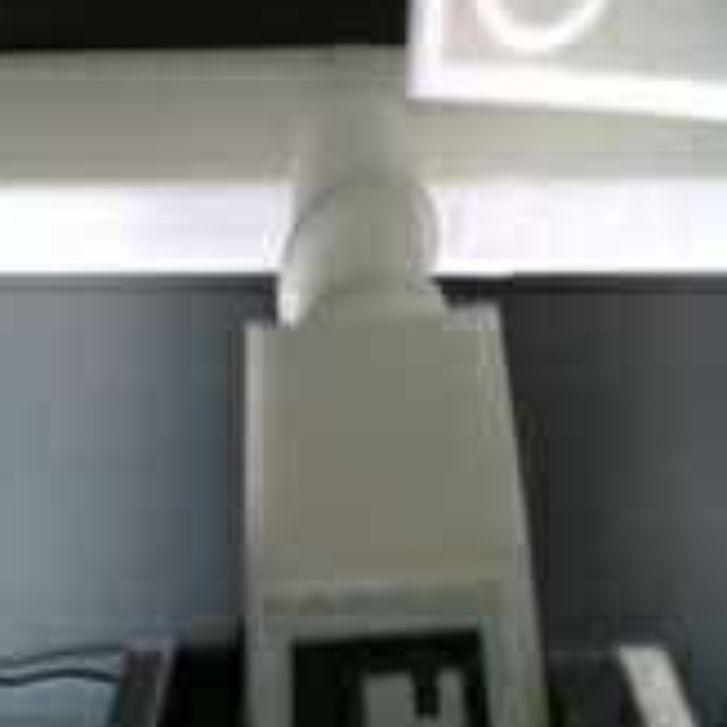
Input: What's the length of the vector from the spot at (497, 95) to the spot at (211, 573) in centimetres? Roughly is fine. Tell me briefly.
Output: Just about 24 centimeters.
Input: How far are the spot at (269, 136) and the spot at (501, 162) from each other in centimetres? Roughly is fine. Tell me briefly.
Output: ~6 centimeters
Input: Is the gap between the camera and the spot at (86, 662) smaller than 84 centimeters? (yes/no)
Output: Yes.
